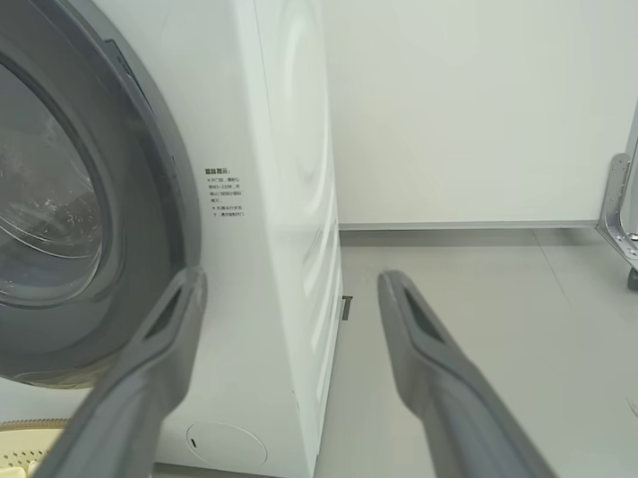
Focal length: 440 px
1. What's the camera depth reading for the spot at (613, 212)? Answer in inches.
Roughly 39.2 in
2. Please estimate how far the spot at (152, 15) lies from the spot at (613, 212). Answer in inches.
Roughly 40.1 in
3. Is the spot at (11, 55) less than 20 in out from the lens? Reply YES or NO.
YES
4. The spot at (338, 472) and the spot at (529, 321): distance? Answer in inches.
Roughly 18.0 in
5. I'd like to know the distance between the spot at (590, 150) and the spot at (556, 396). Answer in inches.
Roughly 20.4 in
